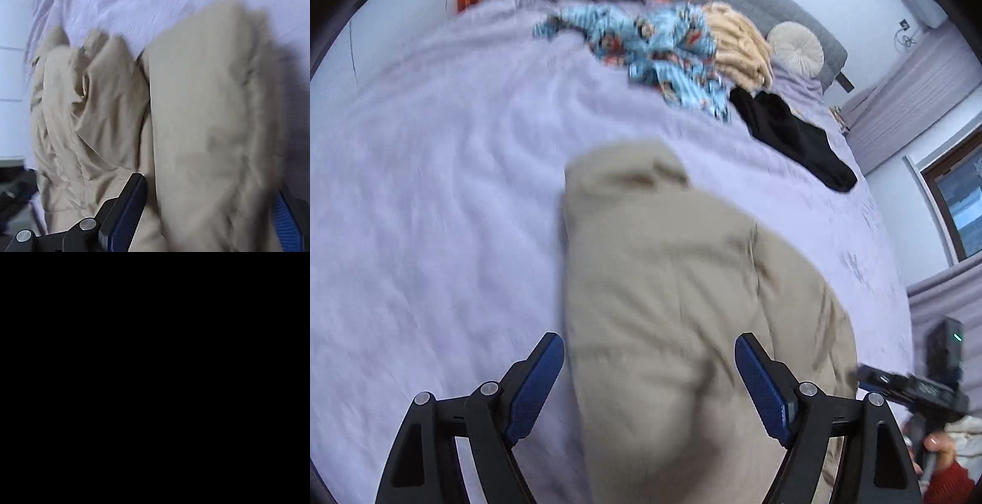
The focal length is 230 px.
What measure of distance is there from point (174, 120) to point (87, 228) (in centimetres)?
6.8

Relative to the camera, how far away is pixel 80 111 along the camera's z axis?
5.82 inches

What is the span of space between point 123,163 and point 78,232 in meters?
0.074

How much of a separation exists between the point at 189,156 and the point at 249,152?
0.093 ft

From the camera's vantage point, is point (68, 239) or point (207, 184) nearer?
point (68, 239)

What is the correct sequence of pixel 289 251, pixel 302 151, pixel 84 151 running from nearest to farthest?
pixel 289 251
pixel 302 151
pixel 84 151

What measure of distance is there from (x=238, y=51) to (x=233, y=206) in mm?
71

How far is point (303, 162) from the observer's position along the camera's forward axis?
124 mm

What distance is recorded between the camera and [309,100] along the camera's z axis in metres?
0.117

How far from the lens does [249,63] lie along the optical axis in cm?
9.6

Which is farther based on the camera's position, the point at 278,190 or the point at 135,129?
the point at 135,129

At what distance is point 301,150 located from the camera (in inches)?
4.93

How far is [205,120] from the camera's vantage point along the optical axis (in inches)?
4.10

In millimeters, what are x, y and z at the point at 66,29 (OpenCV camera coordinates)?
(-234, -235, 523)

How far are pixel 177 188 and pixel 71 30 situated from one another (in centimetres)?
50.4

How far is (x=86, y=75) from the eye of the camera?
0.475ft

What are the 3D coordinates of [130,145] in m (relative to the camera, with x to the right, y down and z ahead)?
(-0.015, 0.012, 0.147)

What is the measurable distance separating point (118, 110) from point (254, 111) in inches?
3.32

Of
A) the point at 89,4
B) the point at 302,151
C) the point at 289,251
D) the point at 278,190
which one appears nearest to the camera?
the point at 289,251

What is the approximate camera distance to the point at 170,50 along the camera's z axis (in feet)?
0.417

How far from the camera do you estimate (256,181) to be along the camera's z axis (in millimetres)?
93

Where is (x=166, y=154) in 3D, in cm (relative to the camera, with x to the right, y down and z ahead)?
(0.6, 1.5, 12.1)
